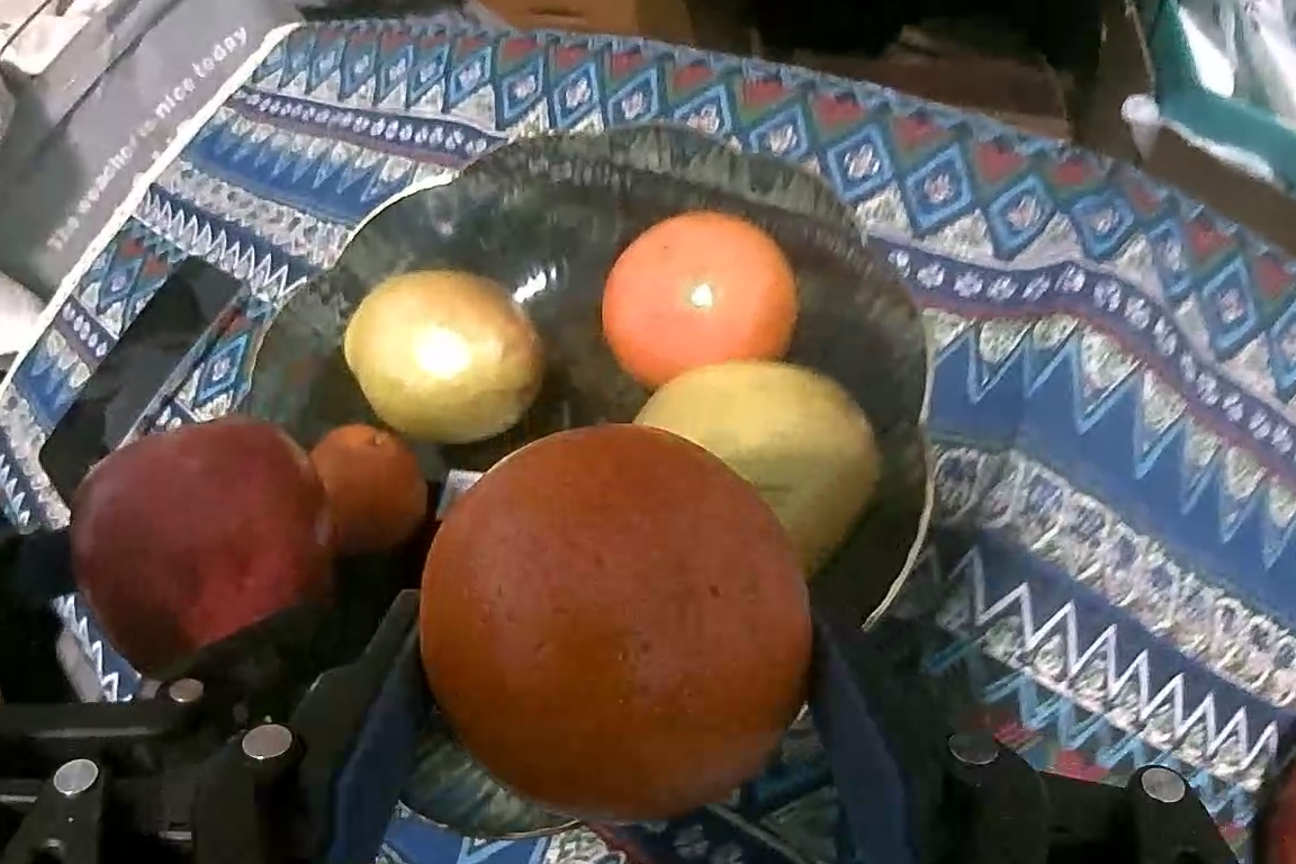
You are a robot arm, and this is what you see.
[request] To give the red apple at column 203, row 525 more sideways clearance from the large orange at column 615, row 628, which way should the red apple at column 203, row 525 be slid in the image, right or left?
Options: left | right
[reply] left
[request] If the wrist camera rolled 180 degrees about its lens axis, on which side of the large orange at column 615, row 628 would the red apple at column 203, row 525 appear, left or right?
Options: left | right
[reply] right
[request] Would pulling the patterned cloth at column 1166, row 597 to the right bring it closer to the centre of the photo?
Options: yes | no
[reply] no
